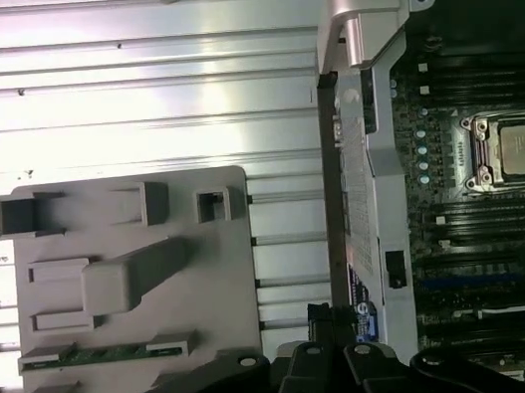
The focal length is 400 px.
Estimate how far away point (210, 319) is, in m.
0.361
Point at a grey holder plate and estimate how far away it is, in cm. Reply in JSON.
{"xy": [219, 257], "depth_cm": 36.4}
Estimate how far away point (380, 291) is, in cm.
21.1
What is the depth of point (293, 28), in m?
0.379
